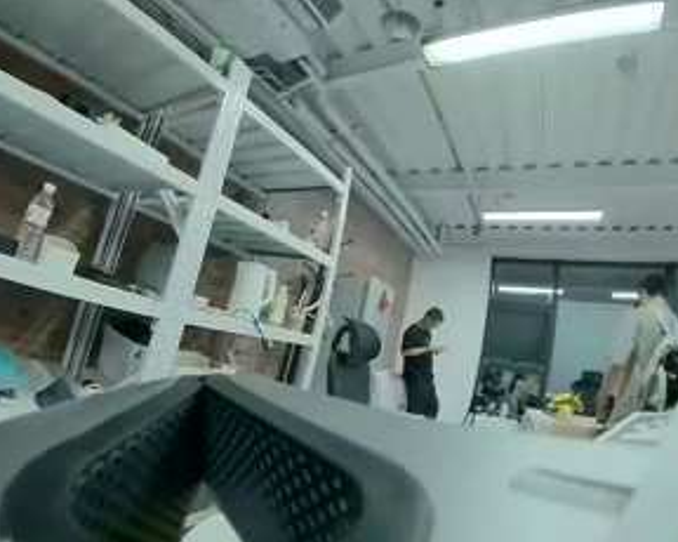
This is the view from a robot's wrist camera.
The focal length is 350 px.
**Question:** The surface at (391,57) is how far from the camera?
1. 1.0 meters
2. 2.0 meters
3. 0.5 meters
**Answer:** 2

**Question:** The surface at (149,361) is how far from the camera?
1. 1.0 meters
2. 0.7 meters
3. 1.5 meters
4. 0.4 meters
**Answer:** 1

**Question:** The surface at (464,288) is how far from the camera?
1. 1.2 meters
2. 0.6 meters
3. 2.5 meters
4. 5.2 meters
**Answer:** 4

**Question:** The surface at (380,380) is how far from the camera?
1. 2.9 meters
2. 1.8 meters
**Answer:** 1

**Question:** The surface at (22,50) is how far from the camera?
1. 1.4 meters
2. 0.8 meters
**Answer:** 2

**Question:** The surface at (446,387) is how far from the camera?
1. 9.3 meters
2. 2.7 meters
3. 1.4 meters
4. 5.0 meters
**Answer:** 4

**Question:** Estimate, in the real 3D scene, the distance from the surface at (17,100) to the surface at (22,50).
1. 1.2 meters
2. 2.1 meters
3. 0.7 meters
4. 3.5 meters
**Answer:** 3

**Question:** What is the distance between the camera and the surface at (17,100)? No need to be exact.
**Answer:** 0.5 meters

